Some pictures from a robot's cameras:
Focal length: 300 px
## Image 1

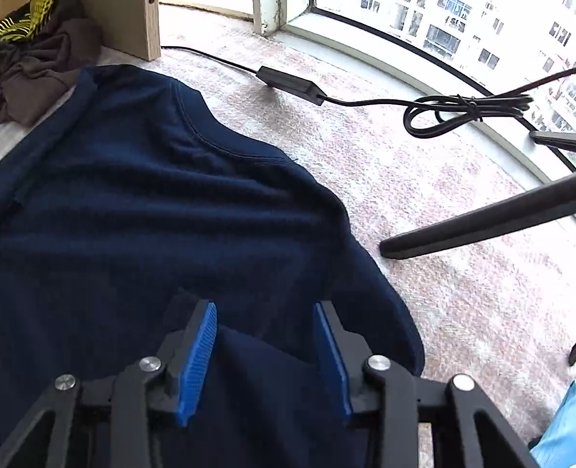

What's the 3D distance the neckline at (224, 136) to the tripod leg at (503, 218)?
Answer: Best guess: 19.1cm.
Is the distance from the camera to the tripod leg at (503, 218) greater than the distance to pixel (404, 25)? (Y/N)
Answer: N
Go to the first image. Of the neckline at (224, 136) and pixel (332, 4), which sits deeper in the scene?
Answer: pixel (332, 4)
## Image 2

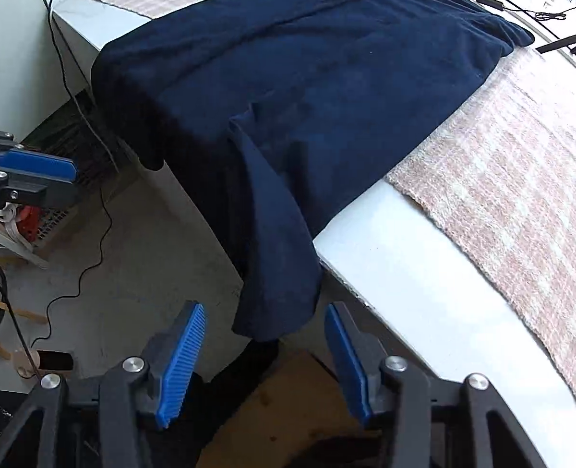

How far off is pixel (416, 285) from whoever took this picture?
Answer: It's about 13.4cm away.
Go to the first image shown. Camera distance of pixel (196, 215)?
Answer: Its depth is about 17.9cm.
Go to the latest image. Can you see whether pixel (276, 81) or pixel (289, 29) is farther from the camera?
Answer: Pixel (289, 29) is farther.
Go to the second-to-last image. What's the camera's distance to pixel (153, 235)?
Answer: Roughly 17.5cm.
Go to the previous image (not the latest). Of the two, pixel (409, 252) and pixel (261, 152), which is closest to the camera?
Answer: Going with pixel (409, 252).
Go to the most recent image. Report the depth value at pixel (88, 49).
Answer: It's 25.1cm away.
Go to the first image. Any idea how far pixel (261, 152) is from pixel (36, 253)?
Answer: Around 18.7cm, point to point.
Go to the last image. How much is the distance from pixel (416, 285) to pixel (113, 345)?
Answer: I'd say 95.2cm.
